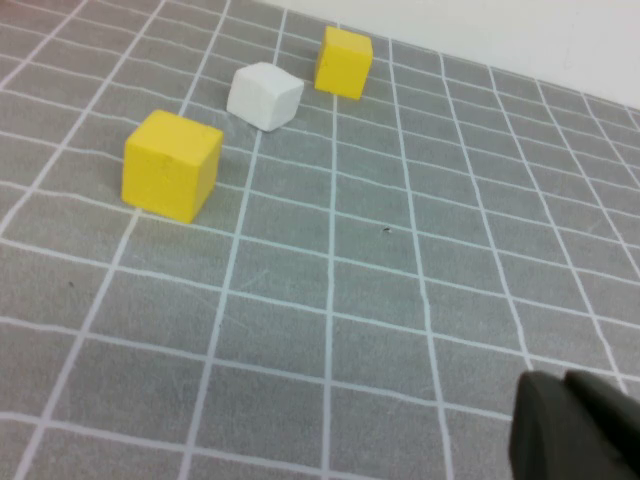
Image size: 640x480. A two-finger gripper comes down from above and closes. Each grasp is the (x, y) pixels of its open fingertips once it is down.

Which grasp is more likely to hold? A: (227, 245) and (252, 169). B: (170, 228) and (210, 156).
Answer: B

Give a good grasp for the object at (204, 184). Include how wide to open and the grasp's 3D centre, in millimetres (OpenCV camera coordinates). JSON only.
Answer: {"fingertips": [[115, 163], [226, 201]], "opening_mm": 58, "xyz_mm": [-73, -36, 301]}

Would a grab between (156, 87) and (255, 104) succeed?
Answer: No

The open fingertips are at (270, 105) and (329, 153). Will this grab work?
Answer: No

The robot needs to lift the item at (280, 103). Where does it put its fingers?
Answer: [[215, 99], [309, 113]]

